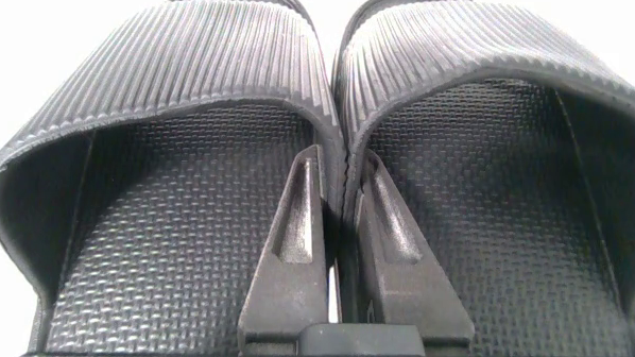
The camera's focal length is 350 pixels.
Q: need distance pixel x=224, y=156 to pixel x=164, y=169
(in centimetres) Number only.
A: 3
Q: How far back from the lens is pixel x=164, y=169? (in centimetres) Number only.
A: 17
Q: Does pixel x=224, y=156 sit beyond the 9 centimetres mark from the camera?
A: yes
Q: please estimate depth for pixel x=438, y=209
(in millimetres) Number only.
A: 167
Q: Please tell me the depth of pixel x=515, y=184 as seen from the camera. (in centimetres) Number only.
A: 16
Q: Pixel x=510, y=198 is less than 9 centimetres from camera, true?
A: no
